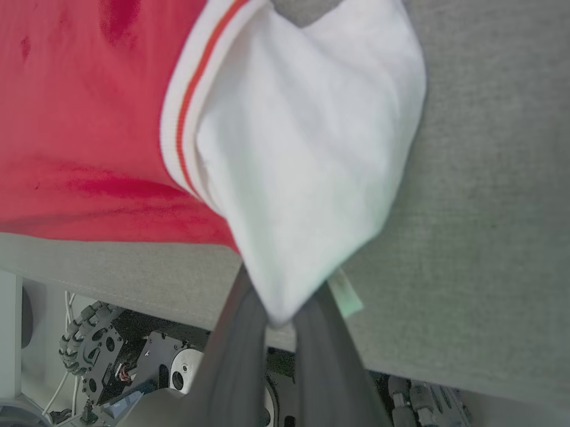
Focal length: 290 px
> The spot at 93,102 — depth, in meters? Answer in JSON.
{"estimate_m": 0.150}
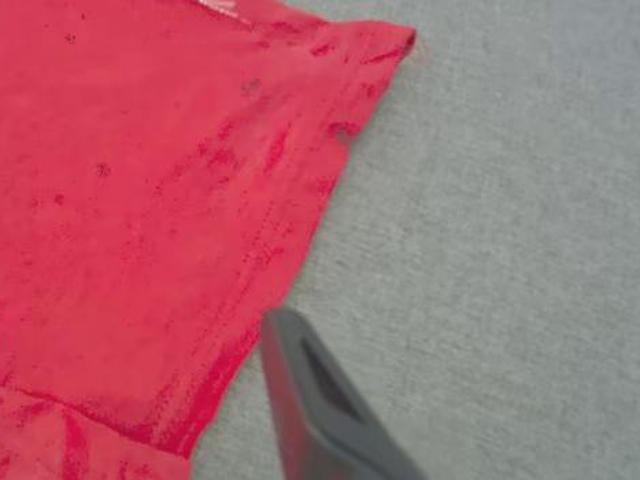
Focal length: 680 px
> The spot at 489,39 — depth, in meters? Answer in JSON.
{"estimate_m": 0.313}
